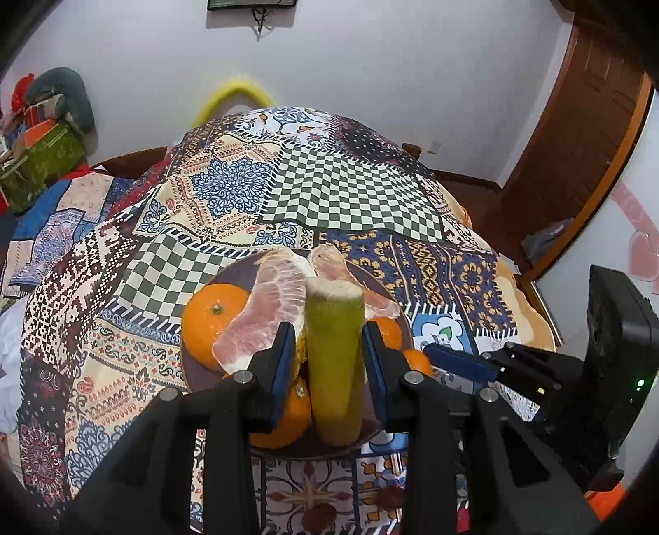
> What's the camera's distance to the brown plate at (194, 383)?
Relative to the camera, the brown plate at (194, 383) sits at a depth of 15.6 cm.
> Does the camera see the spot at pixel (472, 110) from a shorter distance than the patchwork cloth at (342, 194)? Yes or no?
no
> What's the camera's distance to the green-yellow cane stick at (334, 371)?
The z-distance from the camera to the green-yellow cane stick at (334, 371) is 12.7 cm.
